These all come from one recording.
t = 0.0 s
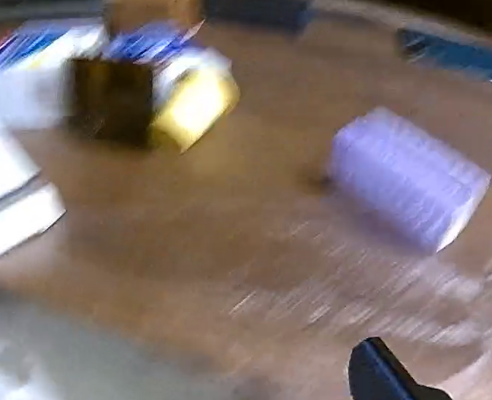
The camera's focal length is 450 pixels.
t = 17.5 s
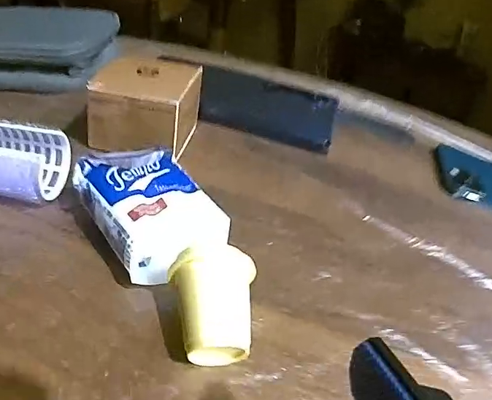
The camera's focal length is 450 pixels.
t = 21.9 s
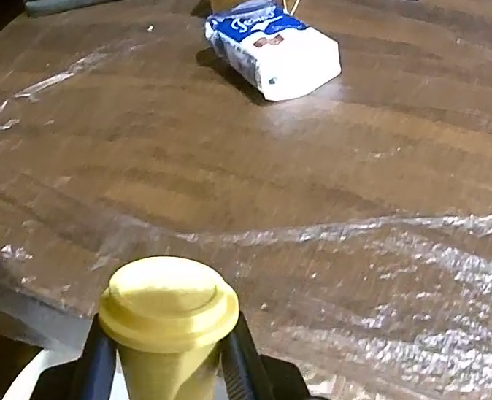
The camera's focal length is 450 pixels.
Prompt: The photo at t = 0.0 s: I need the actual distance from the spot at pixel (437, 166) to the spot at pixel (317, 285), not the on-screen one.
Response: 9.0 cm

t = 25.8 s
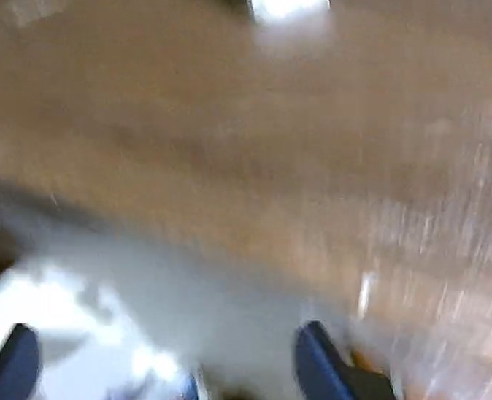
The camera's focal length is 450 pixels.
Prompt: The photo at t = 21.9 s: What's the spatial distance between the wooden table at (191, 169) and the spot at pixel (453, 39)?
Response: 20.9 cm

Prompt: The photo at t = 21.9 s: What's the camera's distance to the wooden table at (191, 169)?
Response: 23.5 cm

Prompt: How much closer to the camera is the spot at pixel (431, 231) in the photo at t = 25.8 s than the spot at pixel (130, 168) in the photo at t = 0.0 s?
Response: 9.8 cm

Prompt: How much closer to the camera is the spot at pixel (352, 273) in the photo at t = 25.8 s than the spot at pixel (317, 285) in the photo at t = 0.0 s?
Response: 5.6 cm

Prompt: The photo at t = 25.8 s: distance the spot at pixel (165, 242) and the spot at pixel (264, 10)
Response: 15.7 cm

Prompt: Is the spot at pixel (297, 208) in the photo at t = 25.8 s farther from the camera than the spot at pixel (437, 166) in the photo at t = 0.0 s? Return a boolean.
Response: false

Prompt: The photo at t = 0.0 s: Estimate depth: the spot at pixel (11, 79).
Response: 25.9 cm

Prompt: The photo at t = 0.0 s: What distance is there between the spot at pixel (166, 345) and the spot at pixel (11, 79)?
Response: 20.3 cm

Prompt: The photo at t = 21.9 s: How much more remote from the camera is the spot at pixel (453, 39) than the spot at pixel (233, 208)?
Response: 6.8 cm

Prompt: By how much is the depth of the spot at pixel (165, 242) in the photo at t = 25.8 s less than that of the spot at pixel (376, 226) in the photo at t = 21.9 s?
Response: 3.0 cm

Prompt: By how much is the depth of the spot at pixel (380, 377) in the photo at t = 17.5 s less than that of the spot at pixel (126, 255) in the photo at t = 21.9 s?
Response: 11.0 cm

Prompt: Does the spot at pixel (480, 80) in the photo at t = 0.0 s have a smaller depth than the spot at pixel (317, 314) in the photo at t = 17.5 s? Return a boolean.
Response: false

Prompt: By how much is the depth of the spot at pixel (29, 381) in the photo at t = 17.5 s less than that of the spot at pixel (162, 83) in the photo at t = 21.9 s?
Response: 12.8 cm

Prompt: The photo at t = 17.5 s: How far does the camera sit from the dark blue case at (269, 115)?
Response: 34.2 cm

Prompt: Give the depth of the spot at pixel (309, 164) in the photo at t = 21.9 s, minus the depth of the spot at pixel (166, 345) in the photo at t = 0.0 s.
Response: 5.2 cm

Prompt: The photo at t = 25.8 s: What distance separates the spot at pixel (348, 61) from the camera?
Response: 21.6 cm

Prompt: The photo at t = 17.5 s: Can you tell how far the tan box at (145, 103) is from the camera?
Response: 26.8 cm

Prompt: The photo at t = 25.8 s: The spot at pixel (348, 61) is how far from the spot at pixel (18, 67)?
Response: 19.7 cm

